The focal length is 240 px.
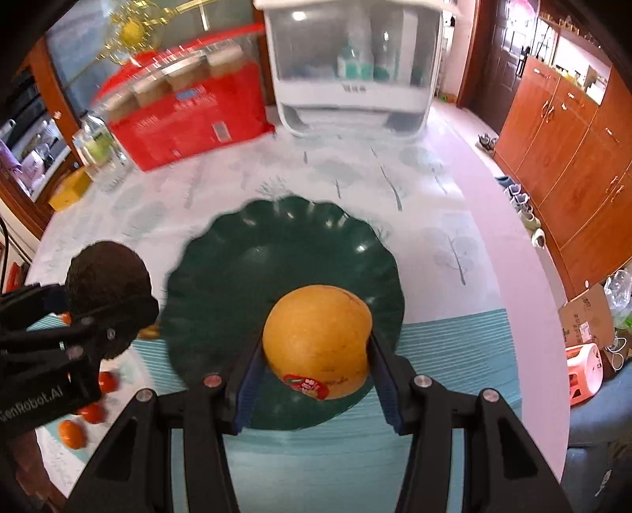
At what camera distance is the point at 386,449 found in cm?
16.8

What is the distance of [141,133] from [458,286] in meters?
0.538

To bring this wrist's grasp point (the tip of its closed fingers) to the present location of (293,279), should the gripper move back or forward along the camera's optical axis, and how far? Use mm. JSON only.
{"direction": "forward", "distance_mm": 113}

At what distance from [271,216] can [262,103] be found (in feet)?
0.818

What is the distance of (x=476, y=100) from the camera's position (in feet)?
5.892

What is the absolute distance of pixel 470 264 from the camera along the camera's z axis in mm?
249

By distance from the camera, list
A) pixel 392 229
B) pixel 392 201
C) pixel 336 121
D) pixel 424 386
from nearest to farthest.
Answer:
pixel 424 386, pixel 392 229, pixel 392 201, pixel 336 121

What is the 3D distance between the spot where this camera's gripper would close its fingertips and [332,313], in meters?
0.039

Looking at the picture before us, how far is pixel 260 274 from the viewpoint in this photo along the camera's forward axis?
24.7cm

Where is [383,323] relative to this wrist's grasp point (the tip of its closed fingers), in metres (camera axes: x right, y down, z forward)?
(0.057, 0.009, 0.072)

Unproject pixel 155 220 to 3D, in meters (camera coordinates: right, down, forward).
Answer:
(-0.252, -0.079, 0.310)

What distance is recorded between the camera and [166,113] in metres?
0.275

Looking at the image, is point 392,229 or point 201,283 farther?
point 392,229

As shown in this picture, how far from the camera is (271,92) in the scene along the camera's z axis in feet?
1.361

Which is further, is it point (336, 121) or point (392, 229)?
point (336, 121)

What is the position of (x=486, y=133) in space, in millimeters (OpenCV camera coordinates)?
(1743, -1419, 1709)

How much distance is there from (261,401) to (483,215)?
0.364 m

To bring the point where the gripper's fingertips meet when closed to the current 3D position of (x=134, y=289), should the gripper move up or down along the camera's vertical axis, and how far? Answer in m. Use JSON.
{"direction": "up", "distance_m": 0.027}

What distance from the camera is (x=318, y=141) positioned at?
0.371 meters

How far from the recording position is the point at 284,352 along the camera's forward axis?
94mm

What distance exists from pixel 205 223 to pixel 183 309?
130 mm

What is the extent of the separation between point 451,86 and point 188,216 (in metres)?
3.211

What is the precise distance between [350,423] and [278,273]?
0.163 meters

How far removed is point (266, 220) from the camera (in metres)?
0.269

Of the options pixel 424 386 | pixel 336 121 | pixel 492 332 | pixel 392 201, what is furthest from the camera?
pixel 336 121

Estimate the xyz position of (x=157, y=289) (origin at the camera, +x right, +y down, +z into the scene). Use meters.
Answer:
(-0.199, 0.023, 0.254)

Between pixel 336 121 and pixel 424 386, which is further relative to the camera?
pixel 336 121
